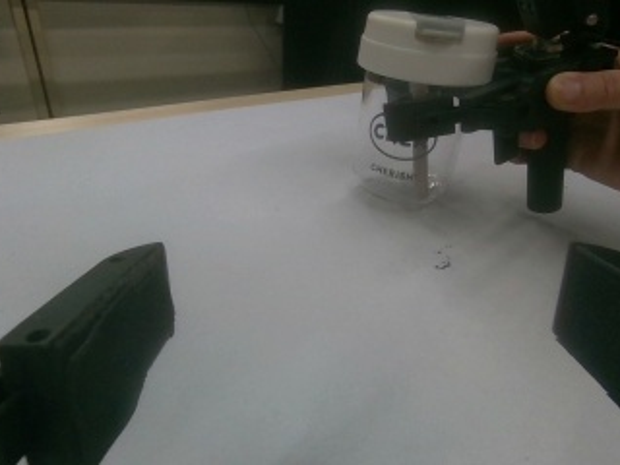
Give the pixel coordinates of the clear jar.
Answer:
(409, 154)

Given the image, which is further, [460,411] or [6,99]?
[6,99]

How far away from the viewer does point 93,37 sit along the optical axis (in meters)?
1.30

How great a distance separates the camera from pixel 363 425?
155 mm

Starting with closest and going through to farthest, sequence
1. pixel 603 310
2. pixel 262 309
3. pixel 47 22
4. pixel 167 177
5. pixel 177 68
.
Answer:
pixel 603 310 < pixel 262 309 < pixel 167 177 < pixel 47 22 < pixel 177 68

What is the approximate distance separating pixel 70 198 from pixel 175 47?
1.41 meters

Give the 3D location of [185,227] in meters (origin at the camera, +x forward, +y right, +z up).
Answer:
(0.255, -0.075, 0.003)

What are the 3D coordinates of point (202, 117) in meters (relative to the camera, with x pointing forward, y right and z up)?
(0.419, -0.106, 0.114)

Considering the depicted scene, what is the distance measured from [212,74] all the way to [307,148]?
4.641 feet

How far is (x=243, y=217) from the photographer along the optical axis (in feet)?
0.89

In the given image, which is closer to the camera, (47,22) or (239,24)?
(47,22)

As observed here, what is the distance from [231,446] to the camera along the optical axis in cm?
14.4

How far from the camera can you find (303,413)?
0.16 metres

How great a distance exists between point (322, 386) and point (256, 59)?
175.2 cm

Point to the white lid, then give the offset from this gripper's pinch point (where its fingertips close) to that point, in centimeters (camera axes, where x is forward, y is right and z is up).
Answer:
[429, 47], offset (11.1, 5.2, 10.7)

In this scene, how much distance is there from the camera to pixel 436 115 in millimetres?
237

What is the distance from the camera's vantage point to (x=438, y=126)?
0.24 meters

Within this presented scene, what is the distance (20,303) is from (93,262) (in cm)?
3.8

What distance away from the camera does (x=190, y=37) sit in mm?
1502
